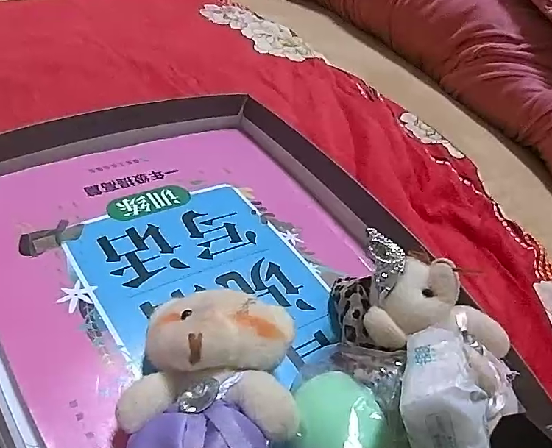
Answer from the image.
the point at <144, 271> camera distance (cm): 21.6
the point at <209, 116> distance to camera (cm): 32.6
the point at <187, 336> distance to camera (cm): 15.1
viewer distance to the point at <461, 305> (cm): 21.5
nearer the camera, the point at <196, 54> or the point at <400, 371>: point at <400, 371>
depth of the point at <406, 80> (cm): 62.3
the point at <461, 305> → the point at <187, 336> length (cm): 14.1
